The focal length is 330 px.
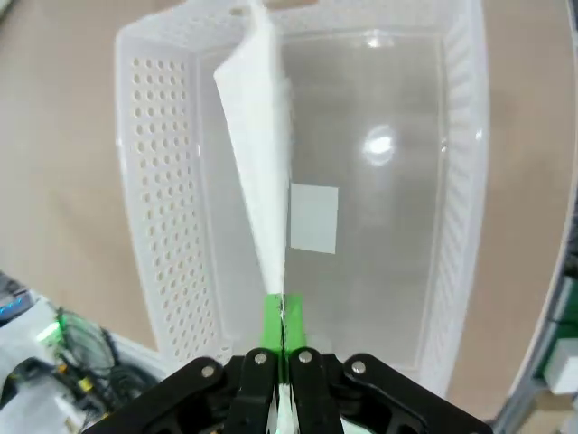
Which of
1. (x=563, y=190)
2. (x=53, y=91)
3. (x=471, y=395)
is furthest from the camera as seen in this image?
(x=53, y=91)

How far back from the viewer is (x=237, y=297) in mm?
288

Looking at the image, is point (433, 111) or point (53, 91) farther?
point (53, 91)

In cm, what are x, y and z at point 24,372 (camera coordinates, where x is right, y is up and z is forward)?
(-180.5, -101.2, 154.6)

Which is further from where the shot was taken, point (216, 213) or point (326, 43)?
point (216, 213)

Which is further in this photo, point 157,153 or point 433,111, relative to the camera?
point 157,153

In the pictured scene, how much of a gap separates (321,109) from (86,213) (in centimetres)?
29.9

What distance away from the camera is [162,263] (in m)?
0.235

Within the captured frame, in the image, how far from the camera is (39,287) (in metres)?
0.463

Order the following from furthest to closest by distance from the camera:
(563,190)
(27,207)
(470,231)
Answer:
(27,207) → (563,190) → (470,231)

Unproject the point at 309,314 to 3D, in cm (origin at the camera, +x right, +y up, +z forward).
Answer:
(1.7, -7.4, 26.5)

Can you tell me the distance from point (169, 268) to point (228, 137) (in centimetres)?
11.1

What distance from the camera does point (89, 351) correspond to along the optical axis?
724mm

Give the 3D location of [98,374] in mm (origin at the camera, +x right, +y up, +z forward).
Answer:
(-512, -404, 718)

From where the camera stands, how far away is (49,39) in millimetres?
294

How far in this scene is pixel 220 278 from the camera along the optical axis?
0.947ft

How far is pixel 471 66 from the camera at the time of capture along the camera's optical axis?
0.418 ft

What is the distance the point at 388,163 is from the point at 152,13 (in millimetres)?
246

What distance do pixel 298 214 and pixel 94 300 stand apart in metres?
0.330

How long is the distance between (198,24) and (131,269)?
26.7 centimetres

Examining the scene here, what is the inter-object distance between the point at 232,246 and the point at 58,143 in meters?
0.274

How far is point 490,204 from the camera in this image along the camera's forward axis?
0.192 meters

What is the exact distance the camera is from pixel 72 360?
2.321 feet
